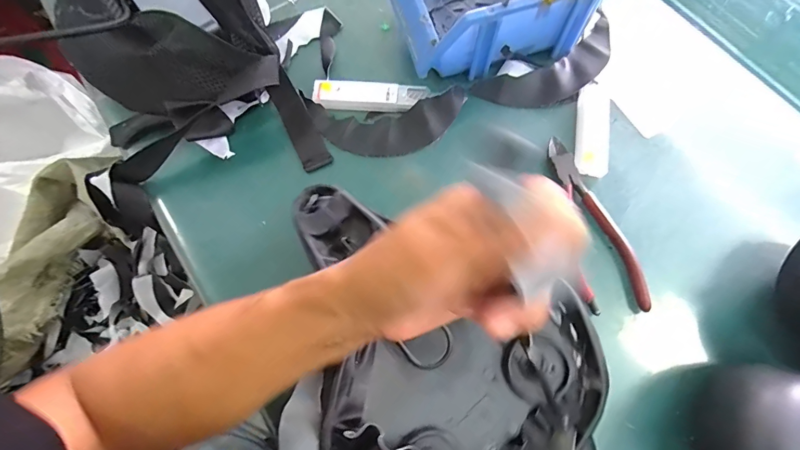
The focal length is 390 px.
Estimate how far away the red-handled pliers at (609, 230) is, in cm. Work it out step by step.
Opposite edges: (548, 140), (651, 306)
Physical size parallel to the image plane ~ 16.4 cm
Size in the image = sqrt((651 - 548)**2 + (306 - 140)**2) = 195 px
Depth = focal length * physical size / size in the image = 390 * 16.4 / 195 = 32.8 cm
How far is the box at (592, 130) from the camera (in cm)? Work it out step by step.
Opposite edges: (593, 82), (591, 177)
Physical size parallel to the image plane ~ 8.5 cm
Size in the image = sqrt((593 - 591)**2 + (177 - 82)**2) = 95 px
Depth = focal length * physical size / size in the image = 390 * 8.5 / 95 = 34.9 cm
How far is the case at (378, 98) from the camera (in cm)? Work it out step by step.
Opposite edges: (313, 89), (431, 95)
Physical size parallel to the image plane ~ 11.1 cm
Size in the image = sqrt((431 - 313)**2 + (95 - 89)**2) = 118 px
Depth = focal length * physical size / size in the image = 390 * 11.1 / 118 = 36.7 cm
